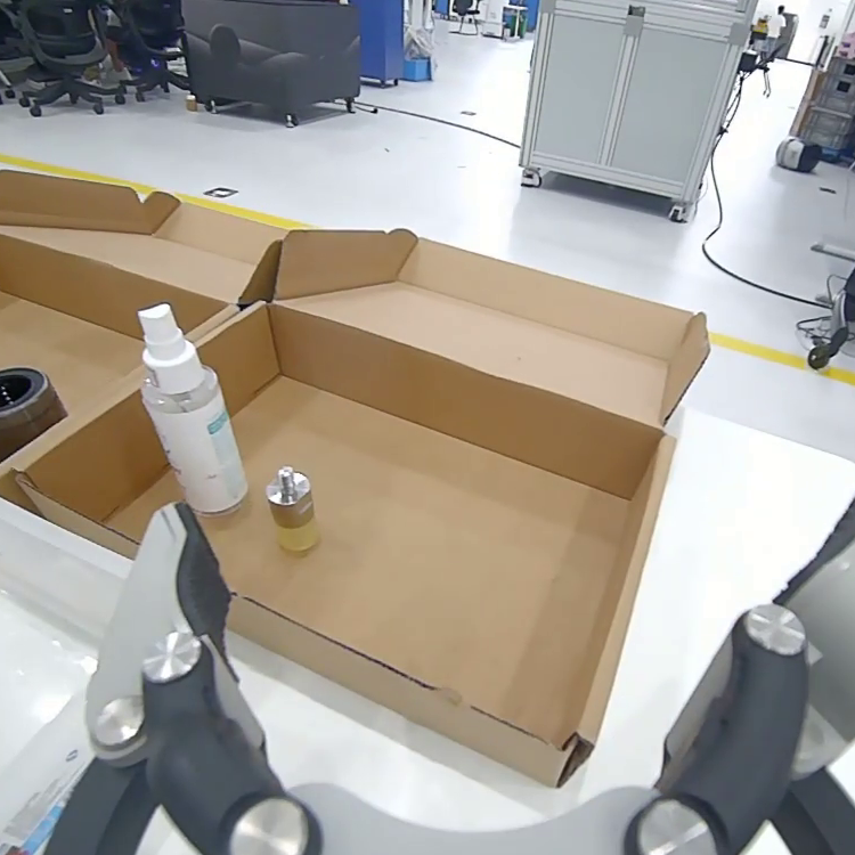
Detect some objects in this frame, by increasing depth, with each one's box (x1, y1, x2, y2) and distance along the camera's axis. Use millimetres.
white spray bottle: [138, 303, 247, 515], 294 mm
small glass bottle: [267, 466, 320, 555], 311 mm
cardboard box: [14, 231, 708, 784], 424 mm

